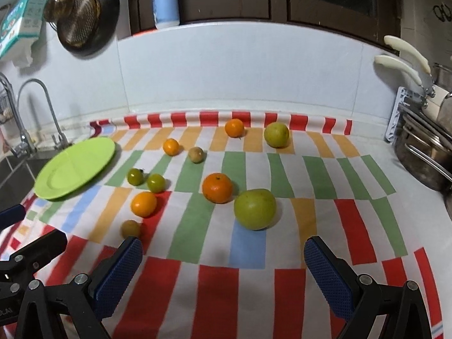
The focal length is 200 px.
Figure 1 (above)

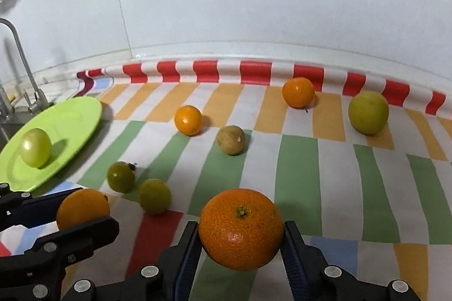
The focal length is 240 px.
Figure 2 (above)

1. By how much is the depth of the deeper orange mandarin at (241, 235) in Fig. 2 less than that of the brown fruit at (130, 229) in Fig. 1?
5 in.
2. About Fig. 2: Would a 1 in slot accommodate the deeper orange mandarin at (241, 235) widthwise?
No.
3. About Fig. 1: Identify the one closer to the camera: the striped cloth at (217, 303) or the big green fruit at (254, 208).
The striped cloth.
